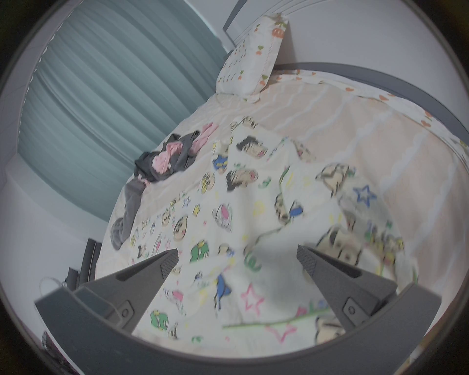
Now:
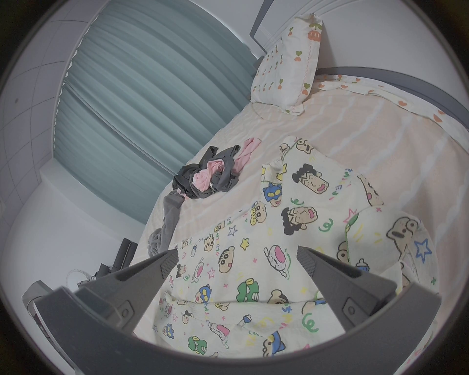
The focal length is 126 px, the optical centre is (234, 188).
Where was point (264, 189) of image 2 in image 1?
[213, 160]
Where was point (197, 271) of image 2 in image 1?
[156, 246]
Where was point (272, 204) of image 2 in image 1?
[219, 172]
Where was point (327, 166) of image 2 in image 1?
[267, 136]
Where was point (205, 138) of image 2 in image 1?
[169, 128]
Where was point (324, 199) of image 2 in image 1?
[262, 161]
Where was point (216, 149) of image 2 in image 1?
[178, 136]
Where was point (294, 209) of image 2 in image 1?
[236, 171]
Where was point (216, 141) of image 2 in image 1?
[179, 129]
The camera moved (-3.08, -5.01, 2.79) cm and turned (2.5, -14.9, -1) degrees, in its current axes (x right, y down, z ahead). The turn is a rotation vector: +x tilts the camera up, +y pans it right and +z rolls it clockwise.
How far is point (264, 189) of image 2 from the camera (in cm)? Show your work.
Match in image 1: (213, 160)
Lens distortion: small
Without the rotation = (213, 160) rotated by (-2.5, 14.9, 1) degrees = (246, 166)
Disparity in y = 166 - 189 = -23 px
Pixels from centre = 166 - 188 = -22 px
Depth = (focal length · move down - pixels from centre · move ahead) / disparity = (126 · (-5.01) - (-22) · 2.79) / (-23) = (-631.26 - (-61.38)) / (-23) = -569.88 / (-23) = 24.8 cm
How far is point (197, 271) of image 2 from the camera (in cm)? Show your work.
Match in image 1: (156, 246)
Lens distortion: too large to triangulate
Depth ≈ 27.1 cm
